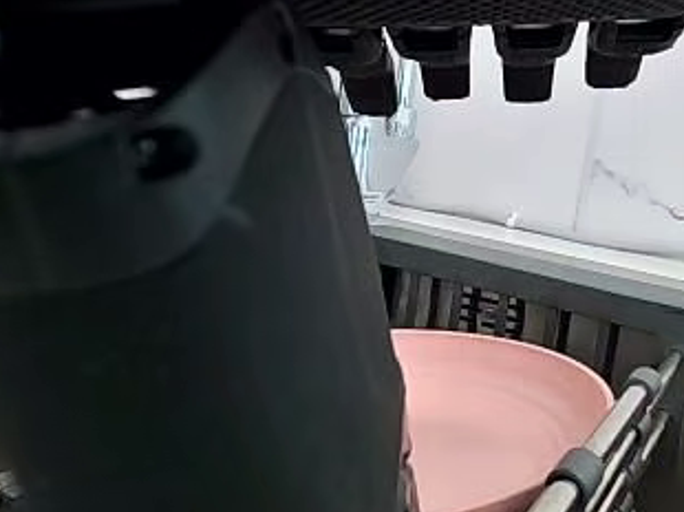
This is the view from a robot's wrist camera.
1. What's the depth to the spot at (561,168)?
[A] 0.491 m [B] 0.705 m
A
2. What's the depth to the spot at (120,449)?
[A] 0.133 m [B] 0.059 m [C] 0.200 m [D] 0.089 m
B
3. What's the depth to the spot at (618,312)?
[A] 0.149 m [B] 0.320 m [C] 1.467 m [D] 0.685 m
B
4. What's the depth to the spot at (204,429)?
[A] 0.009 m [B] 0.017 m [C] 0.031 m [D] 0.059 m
D
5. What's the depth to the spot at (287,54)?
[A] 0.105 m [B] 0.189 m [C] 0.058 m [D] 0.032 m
C
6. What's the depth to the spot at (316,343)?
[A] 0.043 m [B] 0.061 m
B
